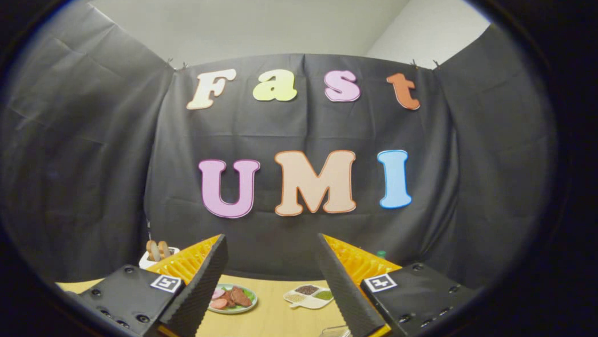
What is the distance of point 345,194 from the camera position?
0.826m

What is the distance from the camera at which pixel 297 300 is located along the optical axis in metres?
0.516

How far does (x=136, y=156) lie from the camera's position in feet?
2.389

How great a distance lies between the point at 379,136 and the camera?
2.822 ft

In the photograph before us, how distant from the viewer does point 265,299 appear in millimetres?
525

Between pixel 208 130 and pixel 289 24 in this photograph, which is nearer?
pixel 208 130

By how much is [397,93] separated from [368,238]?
88.6cm

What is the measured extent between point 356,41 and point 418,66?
4.947 ft

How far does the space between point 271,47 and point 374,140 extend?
217.0 cm

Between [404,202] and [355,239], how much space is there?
12.12 inches

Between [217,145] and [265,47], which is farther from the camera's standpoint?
[265,47]

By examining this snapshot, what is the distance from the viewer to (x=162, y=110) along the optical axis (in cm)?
87.3

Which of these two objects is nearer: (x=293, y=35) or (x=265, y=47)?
(x=293, y=35)

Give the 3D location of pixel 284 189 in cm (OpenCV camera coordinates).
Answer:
(-6.5, 10.7, 83.1)

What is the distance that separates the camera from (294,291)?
585mm

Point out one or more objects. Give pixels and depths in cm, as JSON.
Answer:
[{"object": "divided condiment dish", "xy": [309, 295], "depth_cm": 55.1}]

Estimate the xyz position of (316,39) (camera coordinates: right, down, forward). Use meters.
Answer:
(0.286, -1.911, 1.896)

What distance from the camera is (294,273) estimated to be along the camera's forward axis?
765 millimetres
